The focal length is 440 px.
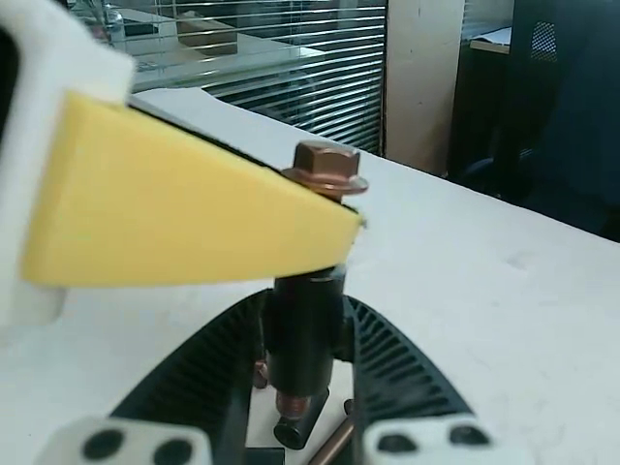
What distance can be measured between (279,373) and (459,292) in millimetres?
224

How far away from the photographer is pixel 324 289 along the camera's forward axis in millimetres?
117

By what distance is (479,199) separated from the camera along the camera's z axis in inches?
17.42

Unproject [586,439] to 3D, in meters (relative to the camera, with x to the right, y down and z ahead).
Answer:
(0.142, 0.109, 0.230)

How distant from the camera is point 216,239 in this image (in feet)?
0.265

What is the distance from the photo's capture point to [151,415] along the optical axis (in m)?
0.081

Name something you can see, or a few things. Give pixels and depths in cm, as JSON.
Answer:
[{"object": "black sleeve", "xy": [304, 338], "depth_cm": 12.2}]

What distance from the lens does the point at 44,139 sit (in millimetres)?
61

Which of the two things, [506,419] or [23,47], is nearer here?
[23,47]

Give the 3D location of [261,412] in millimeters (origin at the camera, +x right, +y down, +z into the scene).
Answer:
(-30, 95, 232)

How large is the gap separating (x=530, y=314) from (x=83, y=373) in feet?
0.939

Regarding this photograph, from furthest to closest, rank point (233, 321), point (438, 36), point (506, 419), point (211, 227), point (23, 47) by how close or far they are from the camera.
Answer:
point (438, 36)
point (506, 419)
point (233, 321)
point (211, 227)
point (23, 47)

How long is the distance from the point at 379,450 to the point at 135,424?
0.043 meters

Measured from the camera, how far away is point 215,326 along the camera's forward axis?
0.367ft

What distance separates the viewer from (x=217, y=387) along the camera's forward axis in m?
0.091

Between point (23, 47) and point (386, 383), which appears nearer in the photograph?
point (23, 47)

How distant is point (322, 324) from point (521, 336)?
0.216 metres

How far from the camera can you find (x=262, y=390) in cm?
24.4
